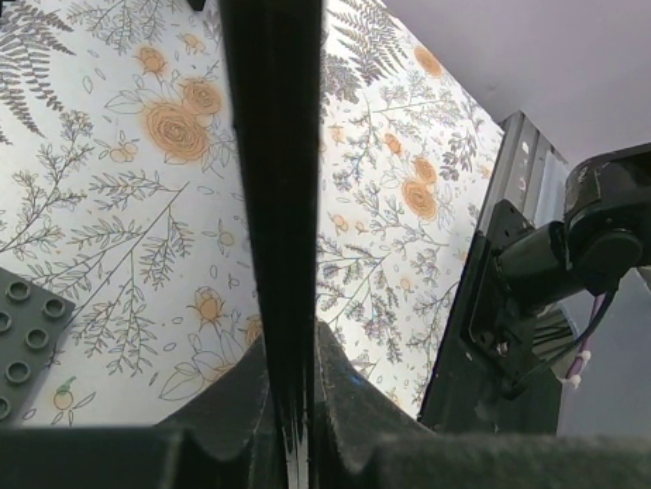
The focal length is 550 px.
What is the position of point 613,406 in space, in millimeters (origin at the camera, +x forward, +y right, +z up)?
(523, 272, -153)

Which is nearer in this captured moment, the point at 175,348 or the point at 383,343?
the point at 175,348

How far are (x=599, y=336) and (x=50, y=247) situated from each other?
1.725ft

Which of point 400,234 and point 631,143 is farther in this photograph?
point 631,143

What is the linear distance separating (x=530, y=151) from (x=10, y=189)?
579 mm

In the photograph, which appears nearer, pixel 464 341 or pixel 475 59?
pixel 464 341

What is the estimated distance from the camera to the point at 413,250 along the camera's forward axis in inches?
17.35

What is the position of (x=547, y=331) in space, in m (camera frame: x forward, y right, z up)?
(0.504, 0.200, -0.079)

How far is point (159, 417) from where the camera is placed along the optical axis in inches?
9.99

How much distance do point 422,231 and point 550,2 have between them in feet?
1.107

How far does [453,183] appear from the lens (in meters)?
0.528

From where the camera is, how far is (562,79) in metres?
0.662

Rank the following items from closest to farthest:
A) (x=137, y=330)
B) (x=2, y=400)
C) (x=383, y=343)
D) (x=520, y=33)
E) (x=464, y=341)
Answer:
1. (x=2, y=400)
2. (x=137, y=330)
3. (x=383, y=343)
4. (x=464, y=341)
5. (x=520, y=33)

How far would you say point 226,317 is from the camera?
0.303 m

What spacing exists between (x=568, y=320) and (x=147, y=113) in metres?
0.425

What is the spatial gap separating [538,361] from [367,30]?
1.173 feet

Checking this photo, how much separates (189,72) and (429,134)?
0.255 metres

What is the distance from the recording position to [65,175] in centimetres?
28.3

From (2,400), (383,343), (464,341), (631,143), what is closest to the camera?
(2,400)

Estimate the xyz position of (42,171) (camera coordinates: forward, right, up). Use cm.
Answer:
(27.7, -14.4, 3.7)

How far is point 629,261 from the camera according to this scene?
0.397 m

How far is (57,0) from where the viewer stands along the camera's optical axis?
334 mm

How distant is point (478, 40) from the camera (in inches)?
25.88
